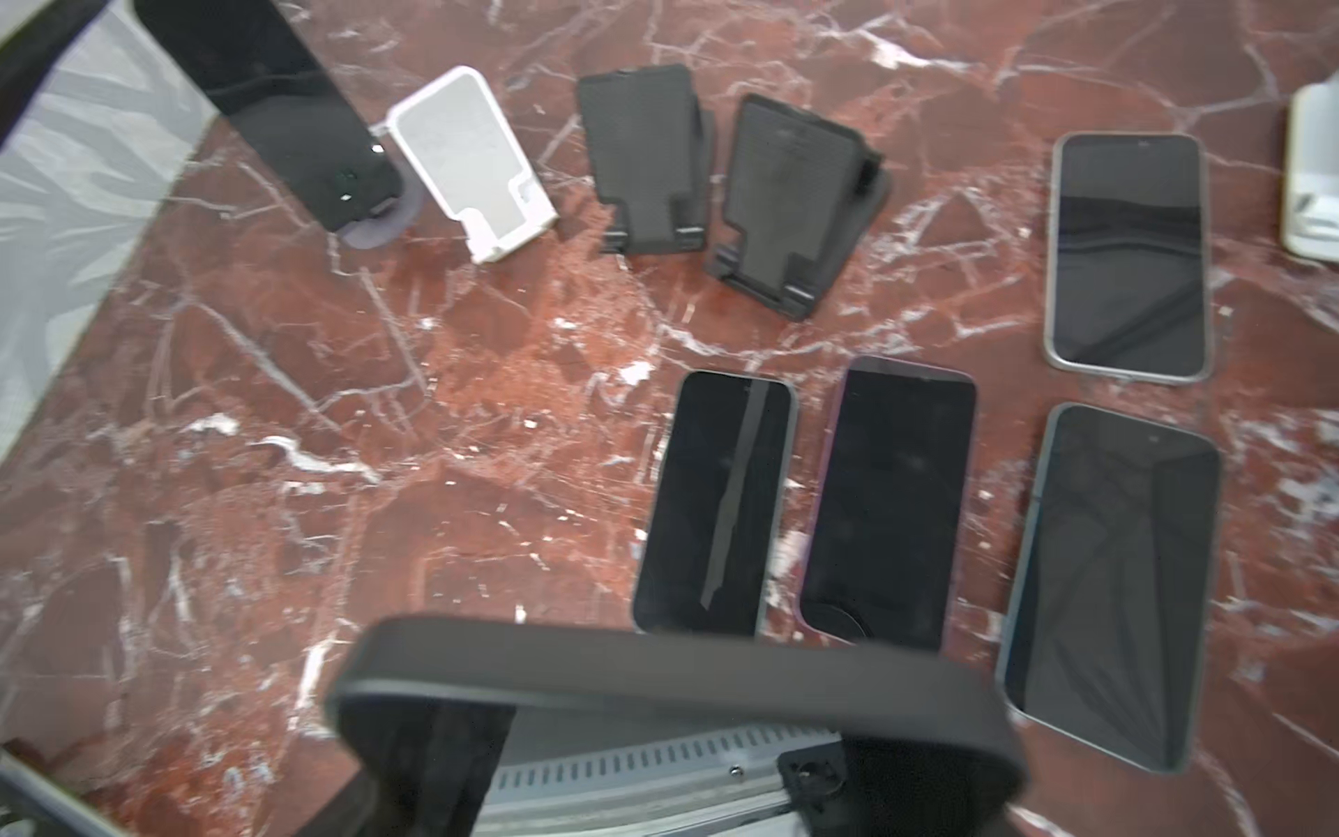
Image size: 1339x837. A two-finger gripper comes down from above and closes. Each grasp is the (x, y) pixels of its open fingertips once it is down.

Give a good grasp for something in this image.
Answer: [[570, 144], [712, 100]]

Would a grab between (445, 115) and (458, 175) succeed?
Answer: Yes

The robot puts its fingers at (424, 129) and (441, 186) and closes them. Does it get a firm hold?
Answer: Yes

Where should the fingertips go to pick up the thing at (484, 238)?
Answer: [[405, 176], [517, 113]]

